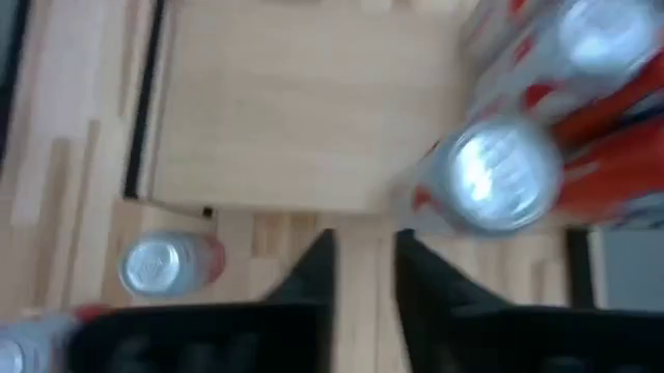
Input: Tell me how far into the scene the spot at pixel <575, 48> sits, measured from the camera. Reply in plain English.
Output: The range from the camera to the spot at pixel <575, 48> is 0.177 meters.
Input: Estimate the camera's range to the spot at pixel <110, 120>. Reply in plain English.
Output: The depth of the spot at pixel <110, 120> is 0.434 meters.
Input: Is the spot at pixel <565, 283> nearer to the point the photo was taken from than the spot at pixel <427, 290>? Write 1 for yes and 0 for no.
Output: 0
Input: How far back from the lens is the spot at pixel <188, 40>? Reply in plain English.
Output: From the viewpoint of this photo, the spot at pixel <188, 40> is 0.298 meters away.
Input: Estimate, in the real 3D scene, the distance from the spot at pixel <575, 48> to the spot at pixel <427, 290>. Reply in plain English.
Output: The segment joining the spot at pixel <575, 48> and the spot at pixel <427, 290> has a length of 0.180 meters.
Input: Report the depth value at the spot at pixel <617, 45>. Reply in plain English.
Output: From the lens, the spot at pixel <617, 45> is about 0.177 meters away.
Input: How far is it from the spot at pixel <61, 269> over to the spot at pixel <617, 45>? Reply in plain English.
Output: A straight line from the spot at pixel <61, 269> to the spot at pixel <617, 45> would be 0.558 meters long.
